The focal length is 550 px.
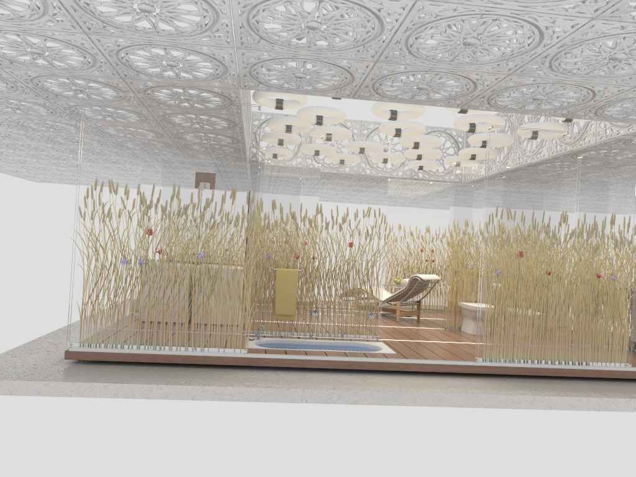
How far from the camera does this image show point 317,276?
7.07 metres

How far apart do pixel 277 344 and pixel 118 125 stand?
121 inches

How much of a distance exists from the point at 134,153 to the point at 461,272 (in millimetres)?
5252

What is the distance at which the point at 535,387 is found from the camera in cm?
570

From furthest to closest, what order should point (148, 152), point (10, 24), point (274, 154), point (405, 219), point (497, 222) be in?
1. point (405, 219)
2. point (274, 154)
3. point (497, 222)
4. point (148, 152)
5. point (10, 24)

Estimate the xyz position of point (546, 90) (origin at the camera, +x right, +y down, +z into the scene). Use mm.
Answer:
(2224, -1437, 5366)

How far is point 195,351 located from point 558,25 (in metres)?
4.35

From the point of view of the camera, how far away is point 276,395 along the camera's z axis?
509 centimetres

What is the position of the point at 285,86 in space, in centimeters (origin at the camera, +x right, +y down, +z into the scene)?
(-34, -158, 570)

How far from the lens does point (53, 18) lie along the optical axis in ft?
13.9

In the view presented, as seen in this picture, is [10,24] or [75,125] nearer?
[10,24]

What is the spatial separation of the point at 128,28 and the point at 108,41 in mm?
422

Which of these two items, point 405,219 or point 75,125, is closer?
point 75,125

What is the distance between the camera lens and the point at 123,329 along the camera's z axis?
5590 mm

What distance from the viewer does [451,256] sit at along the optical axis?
8566mm

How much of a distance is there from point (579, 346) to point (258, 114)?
4340mm

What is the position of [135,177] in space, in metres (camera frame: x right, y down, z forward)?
(-1.86, -0.62, 5.62)

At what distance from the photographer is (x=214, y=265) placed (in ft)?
18.7

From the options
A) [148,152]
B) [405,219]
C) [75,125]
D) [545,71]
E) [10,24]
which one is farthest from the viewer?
[405,219]

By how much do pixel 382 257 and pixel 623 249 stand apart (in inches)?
109

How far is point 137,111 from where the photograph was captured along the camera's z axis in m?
5.62

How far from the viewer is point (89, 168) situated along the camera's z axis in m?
5.57

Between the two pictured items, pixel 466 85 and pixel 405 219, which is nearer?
pixel 466 85
